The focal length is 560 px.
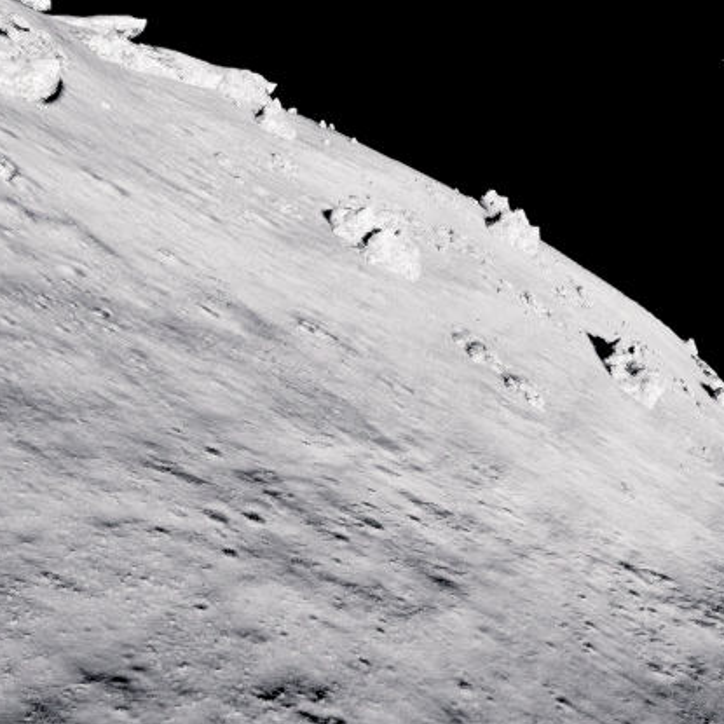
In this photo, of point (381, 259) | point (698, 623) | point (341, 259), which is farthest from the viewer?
point (381, 259)

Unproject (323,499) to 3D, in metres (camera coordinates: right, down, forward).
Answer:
(-0.91, 3.53, 15.48)

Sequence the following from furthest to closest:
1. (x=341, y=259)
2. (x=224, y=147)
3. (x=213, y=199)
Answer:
(x=224, y=147)
(x=341, y=259)
(x=213, y=199)

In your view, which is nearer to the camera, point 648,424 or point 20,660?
point 20,660

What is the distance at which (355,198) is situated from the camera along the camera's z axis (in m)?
44.8

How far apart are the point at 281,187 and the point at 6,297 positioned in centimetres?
2618

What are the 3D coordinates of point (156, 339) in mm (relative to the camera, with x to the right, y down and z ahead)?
(-6126, -801, 17820)

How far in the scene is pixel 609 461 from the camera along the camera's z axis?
31.2 meters

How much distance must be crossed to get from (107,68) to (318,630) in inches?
1706

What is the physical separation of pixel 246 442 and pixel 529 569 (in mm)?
9616

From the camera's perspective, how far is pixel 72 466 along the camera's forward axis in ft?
39.0

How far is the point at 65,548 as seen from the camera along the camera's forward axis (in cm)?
1014

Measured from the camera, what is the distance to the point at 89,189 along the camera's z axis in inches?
947

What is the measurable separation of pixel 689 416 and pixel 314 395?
4499cm

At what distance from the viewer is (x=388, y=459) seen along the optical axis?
19306 mm

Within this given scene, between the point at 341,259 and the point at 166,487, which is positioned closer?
the point at 166,487

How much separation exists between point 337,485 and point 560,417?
20257 mm

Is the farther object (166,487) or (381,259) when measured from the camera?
(381,259)

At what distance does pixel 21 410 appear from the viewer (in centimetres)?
1254

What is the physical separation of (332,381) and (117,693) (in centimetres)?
1395

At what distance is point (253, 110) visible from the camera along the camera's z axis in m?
53.8

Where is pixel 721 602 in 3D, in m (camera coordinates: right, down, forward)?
(15.18, 10.05, 23.28)

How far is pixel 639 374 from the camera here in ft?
146
